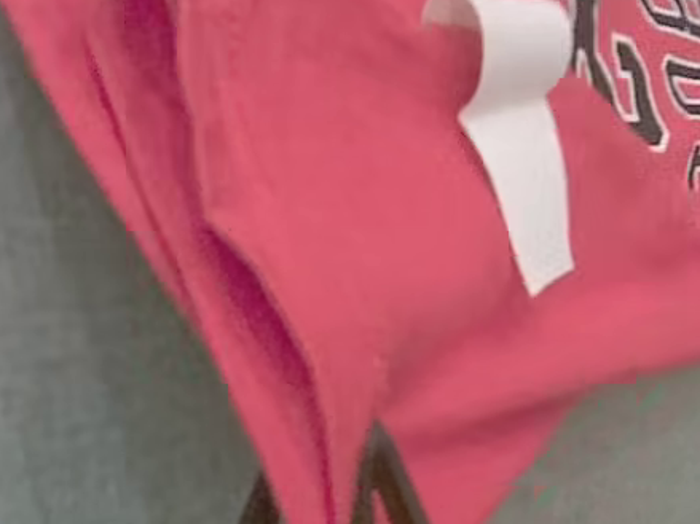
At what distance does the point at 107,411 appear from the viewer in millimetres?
134

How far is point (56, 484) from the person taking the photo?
0.125 m

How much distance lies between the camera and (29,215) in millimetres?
132

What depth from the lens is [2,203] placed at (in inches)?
5.10

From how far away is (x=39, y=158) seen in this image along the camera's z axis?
13.6 centimetres

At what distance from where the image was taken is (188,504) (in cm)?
14.2
